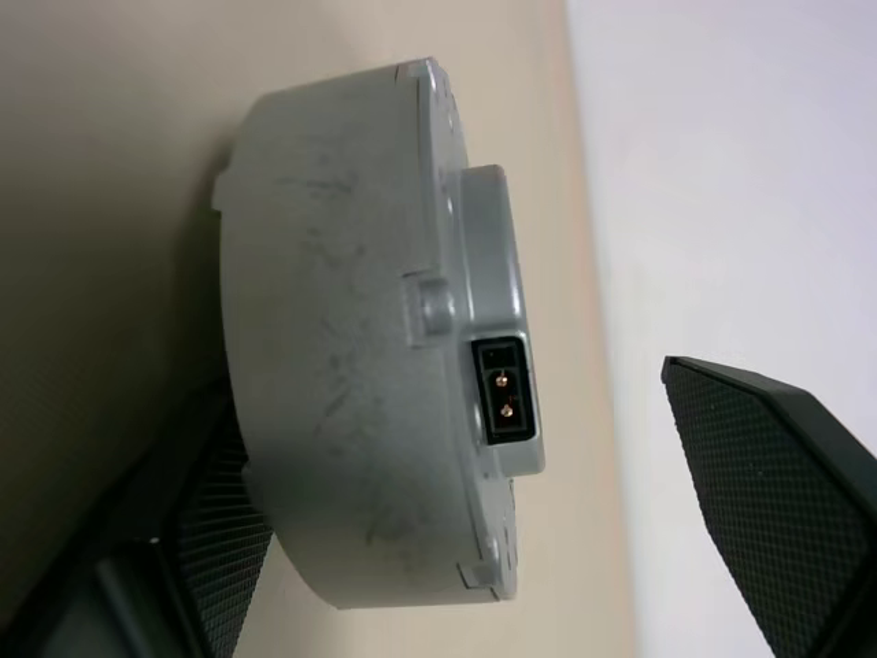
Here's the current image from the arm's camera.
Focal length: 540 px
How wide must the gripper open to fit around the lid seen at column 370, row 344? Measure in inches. 1.5 inches
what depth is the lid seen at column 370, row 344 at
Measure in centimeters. 6.5 centimeters
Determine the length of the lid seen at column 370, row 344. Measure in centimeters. 8.0 centimeters
